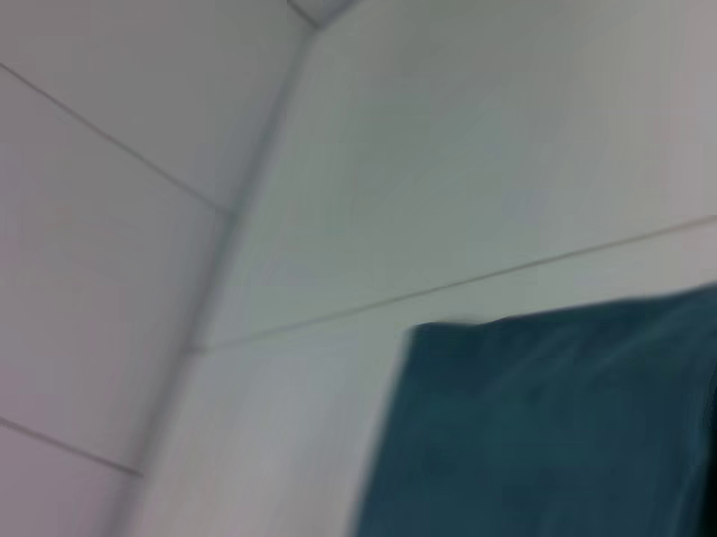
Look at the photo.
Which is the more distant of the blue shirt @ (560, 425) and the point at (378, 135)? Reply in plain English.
When the blue shirt @ (560, 425) and the point at (378, 135) are compared by camera distance, the farther is the point at (378, 135).
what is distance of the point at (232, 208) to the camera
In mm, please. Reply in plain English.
From the lens, the point at (232, 208) is about 1015 mm away.
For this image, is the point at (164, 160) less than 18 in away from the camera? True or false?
False
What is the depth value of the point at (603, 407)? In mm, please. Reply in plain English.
The distance between the lens and the point at (603, 407) is 368 mm.
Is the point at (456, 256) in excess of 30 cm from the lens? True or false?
True
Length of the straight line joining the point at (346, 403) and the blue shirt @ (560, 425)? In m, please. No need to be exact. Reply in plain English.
As the crow flies, the point at (346, 403) to the blue shirt @ (560, 425) is 0.22 m.
